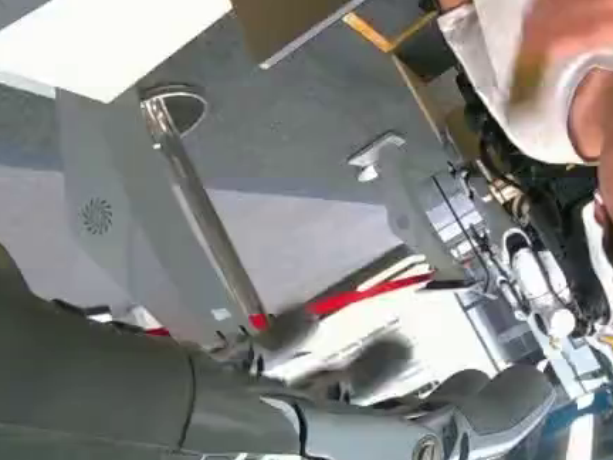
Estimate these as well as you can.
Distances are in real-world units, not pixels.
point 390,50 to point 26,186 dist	5 feet
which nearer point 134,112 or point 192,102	point 134,112
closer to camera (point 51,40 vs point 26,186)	point 51,40
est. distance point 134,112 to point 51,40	4 feet
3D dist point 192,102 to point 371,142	5 feet
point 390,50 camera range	8 feet
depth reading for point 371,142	12 feet
